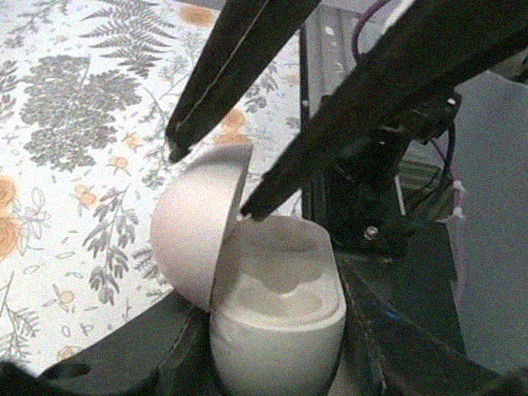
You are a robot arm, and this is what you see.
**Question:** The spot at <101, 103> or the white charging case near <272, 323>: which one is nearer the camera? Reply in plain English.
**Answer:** The white charging case near <272, 323> is nearer the lens.

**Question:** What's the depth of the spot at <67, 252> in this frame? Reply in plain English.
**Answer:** That's 41cm.

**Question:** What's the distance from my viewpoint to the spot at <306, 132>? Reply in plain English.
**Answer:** Approximately 10cm.

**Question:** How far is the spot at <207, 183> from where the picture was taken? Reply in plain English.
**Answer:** I'd estimate 10cm.

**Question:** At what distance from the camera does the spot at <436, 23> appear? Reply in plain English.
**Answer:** It's about 8cm away.

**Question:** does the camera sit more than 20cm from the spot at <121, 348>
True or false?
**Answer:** False

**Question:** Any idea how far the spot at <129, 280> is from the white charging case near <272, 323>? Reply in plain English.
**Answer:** 33cm or so.

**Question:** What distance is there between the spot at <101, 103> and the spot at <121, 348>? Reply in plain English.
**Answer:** About 47cm, straight-line.

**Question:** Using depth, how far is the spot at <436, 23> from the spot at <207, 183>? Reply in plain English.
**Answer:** Approximately 5cm.

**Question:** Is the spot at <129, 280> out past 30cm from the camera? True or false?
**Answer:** True

